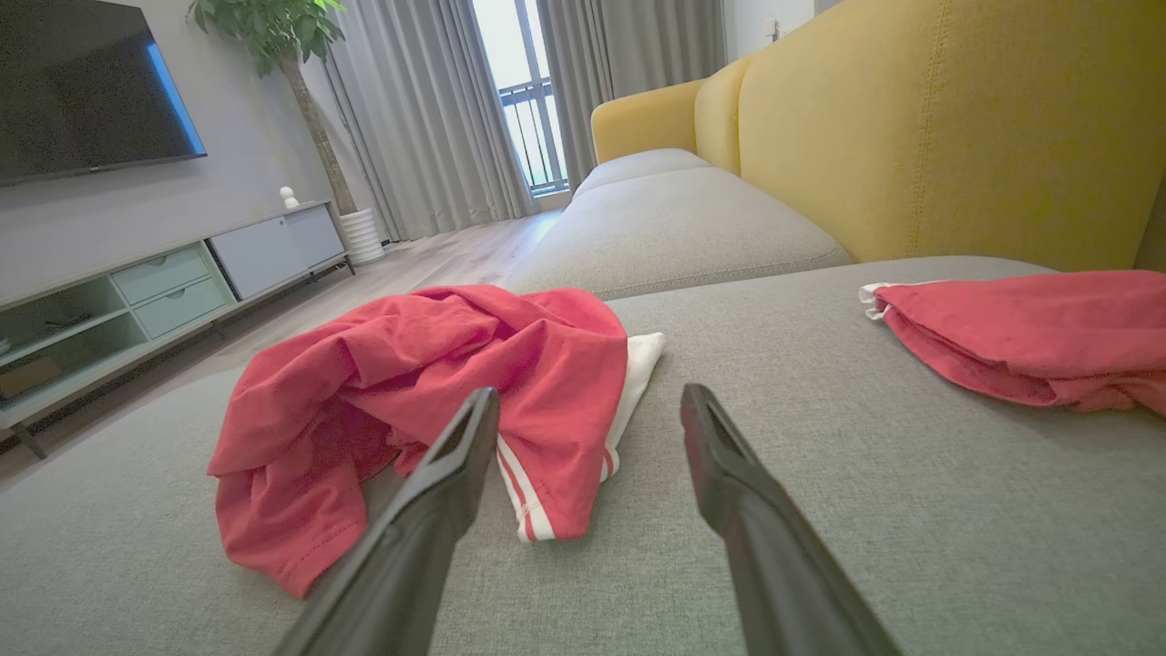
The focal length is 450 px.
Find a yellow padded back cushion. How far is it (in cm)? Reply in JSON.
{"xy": [718, 142], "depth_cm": 169.6}
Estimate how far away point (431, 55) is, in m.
3.35
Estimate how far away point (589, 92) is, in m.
3.35
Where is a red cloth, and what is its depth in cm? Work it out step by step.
Pixel: (350, 394)
Edge pixels: (215, 475), (622, 386)
Apparent size = sqrt((622 - 215)^2 + (475 - 386)^2) = 417 px
Physical size: about 21.9 cm
Distance from the camera = focal length * physical size / apparent size = 450 * 21.9 / 417 = 23.6 cm
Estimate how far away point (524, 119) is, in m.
3.61
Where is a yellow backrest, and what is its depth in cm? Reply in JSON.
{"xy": [953, 119], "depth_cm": 47.9}
